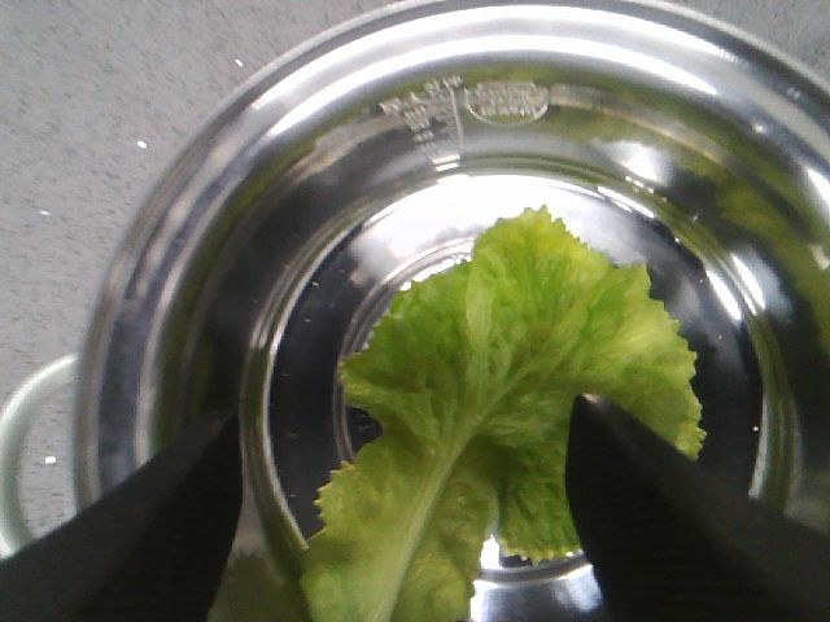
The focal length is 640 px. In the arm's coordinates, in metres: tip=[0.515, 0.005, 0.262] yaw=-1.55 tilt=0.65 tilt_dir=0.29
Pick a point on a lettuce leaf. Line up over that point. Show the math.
Lettuce leaf: pixel (471, 372)
Spot straight below the gripper: (457, 442)
Error right in the picture ≈ 0.006 m
Error up in the picture ≈ 0.025 m
Picture right, in the arm's axes = (cos(yaw), sin(yaw)) = (cos(-1.55), sin(-1.55)) = (0.021, -1.000)
Picture up, in the arm's axes = (-sin(yaw), cos(yaw)) = (1.000, 0.021)
Move = error right × picture right + error up × picture up = 0.006 × (0.021, -1.000) + 0.025 × (1.000, 0.021) = (0.025, -0.005) m
New position = tip + move = (0.515, 0.005) + (0.025, -0.005) = (0.540, 0.000) m
Length of the move = √(0.025² + (-0.005)²) = 0.025 m
Lined up before moving (within 0.02 m)? 0.025 ≥ 0.02, so no
